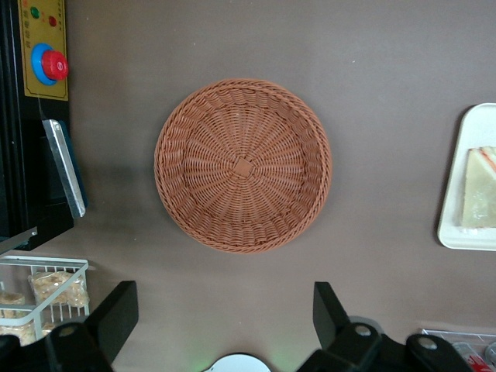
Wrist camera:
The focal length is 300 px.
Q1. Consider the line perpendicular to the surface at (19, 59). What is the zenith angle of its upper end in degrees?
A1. approx. 85°

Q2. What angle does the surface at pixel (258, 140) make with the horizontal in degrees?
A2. approx. 4°

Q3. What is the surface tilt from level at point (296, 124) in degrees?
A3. approx. 58°

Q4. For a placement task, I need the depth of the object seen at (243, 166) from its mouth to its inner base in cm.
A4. approx. 4.5cm

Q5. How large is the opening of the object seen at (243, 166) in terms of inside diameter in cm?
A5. approx. 27.3cm

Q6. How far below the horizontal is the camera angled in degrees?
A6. approx. 76°

